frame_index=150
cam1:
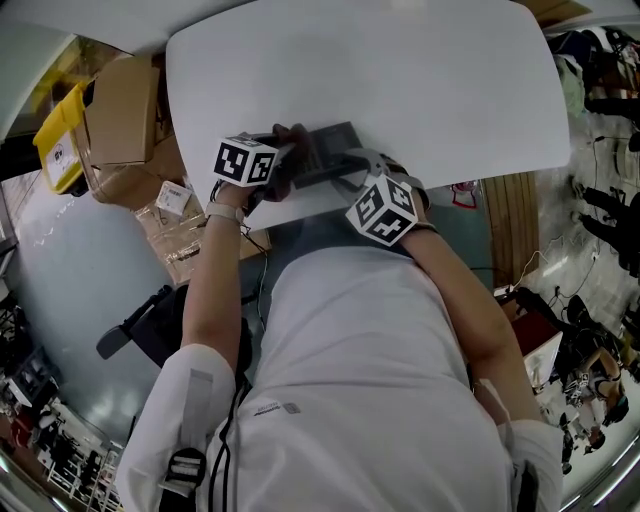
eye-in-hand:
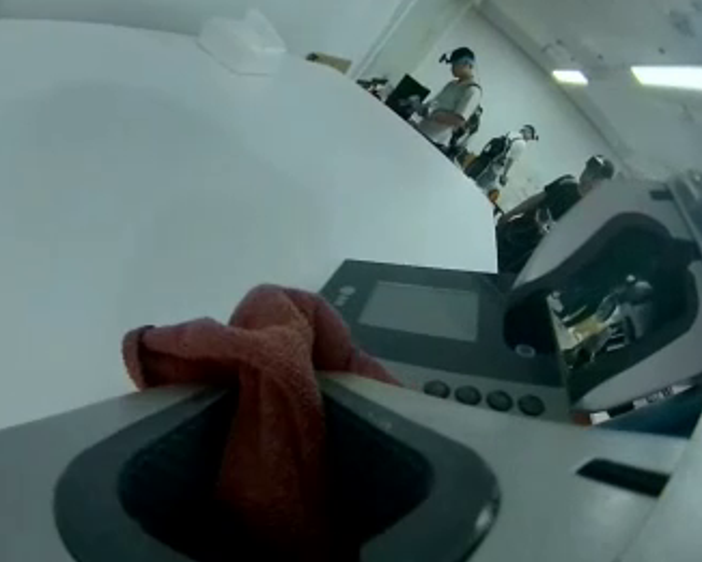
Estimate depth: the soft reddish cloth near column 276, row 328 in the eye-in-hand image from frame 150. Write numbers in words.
eleven centimetres
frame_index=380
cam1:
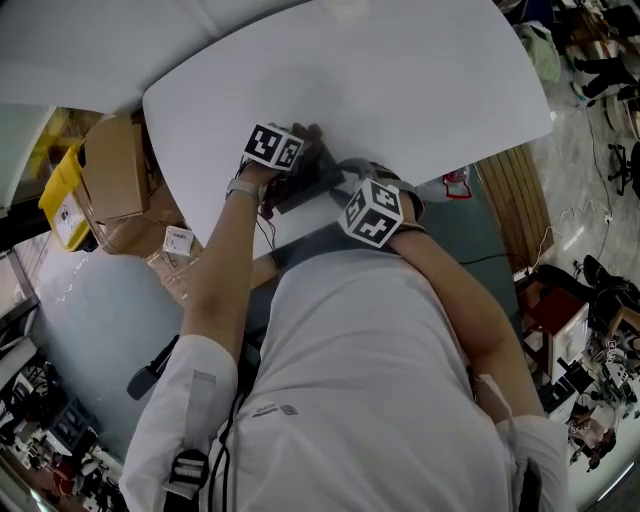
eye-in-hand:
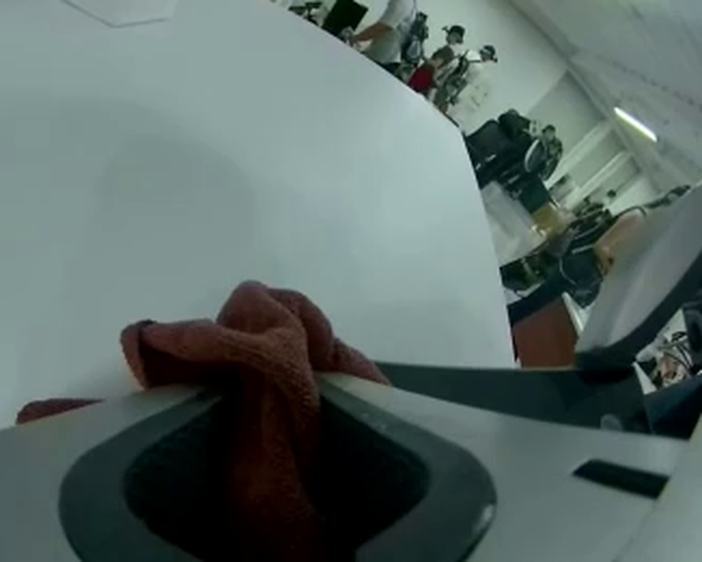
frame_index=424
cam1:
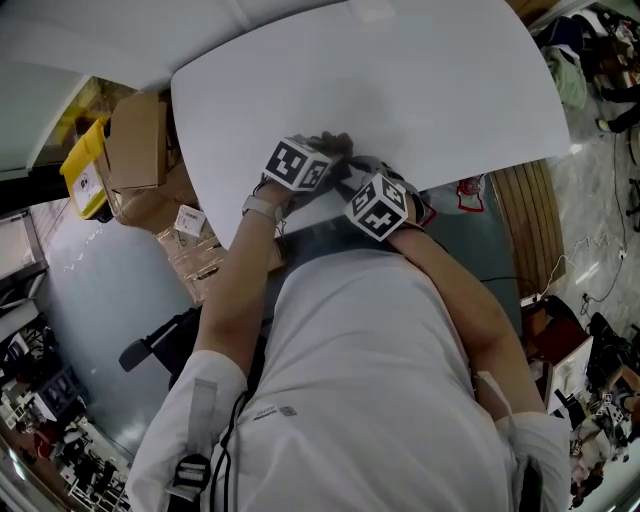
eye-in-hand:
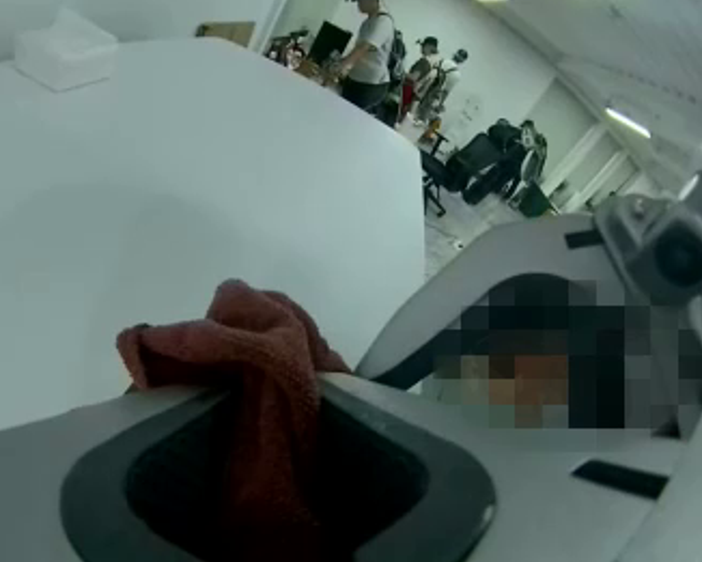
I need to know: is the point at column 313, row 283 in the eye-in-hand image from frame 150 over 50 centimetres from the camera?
no
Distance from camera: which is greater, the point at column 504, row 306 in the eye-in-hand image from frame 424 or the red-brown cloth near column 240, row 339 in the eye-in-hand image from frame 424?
the point at column 504, row 306 in the eye-in-hand image from frame 424
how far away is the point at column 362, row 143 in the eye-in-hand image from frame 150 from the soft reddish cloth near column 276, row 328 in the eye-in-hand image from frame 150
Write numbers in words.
forty-six centimetres
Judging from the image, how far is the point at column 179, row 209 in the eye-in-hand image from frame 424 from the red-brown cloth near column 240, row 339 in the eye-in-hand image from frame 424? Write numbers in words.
twenty-one centimetres
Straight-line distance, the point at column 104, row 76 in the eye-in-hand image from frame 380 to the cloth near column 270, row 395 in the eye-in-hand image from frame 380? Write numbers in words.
twenty-five centimetres
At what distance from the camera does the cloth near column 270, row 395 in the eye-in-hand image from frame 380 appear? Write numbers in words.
ten centimetres
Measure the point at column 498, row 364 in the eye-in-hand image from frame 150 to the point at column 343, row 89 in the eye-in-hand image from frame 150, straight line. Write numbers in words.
seventy-two centimetres
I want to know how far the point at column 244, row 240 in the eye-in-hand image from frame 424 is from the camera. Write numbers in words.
twenty-seven centimetres
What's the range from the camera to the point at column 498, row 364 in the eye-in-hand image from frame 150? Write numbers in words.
fifteen centimetres
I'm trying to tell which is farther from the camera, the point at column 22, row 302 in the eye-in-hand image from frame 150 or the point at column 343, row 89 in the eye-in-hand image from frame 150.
the point at column 343, row 89 in the eye-in-hand image from frame 150
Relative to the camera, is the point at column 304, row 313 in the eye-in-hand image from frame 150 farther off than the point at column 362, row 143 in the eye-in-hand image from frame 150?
no
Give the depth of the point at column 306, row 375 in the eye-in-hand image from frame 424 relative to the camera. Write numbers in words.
ten centimetres
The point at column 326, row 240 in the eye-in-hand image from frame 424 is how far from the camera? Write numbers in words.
thirty-four centimetres
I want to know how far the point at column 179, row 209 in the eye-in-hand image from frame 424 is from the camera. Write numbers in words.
twenty-five centimetres
